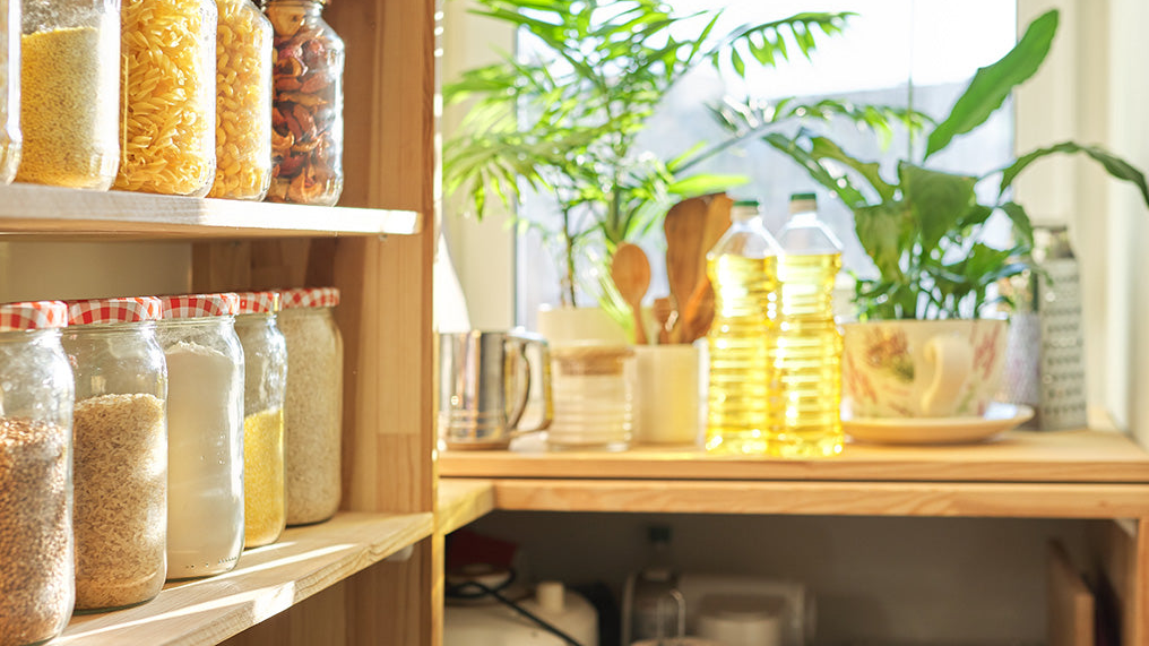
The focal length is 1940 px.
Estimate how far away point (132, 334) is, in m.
1.28
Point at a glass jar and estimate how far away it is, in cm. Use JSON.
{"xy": [118, 451], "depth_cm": 126.5}
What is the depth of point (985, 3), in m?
2.35
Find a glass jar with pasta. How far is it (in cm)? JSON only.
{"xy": [302, 92], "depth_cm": 149.4}
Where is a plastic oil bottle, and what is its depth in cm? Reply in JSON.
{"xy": [808, 335], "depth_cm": 192.9}
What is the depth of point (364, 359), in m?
1.66
